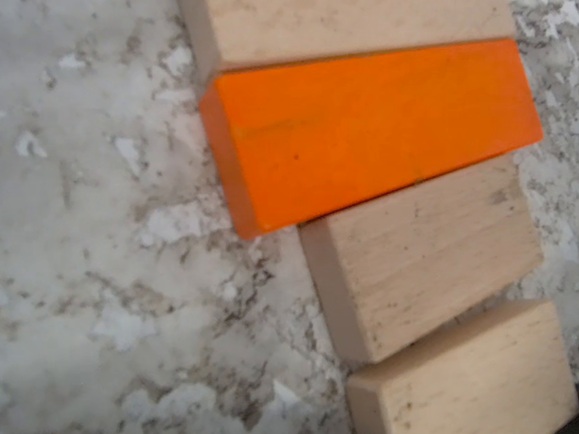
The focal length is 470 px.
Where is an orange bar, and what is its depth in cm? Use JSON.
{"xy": [332, 132], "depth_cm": 9.5}
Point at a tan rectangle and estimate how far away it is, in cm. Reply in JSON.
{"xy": [466, 400], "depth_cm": 10.1}
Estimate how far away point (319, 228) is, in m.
0.096
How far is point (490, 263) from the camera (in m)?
0.113
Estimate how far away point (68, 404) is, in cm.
7.7
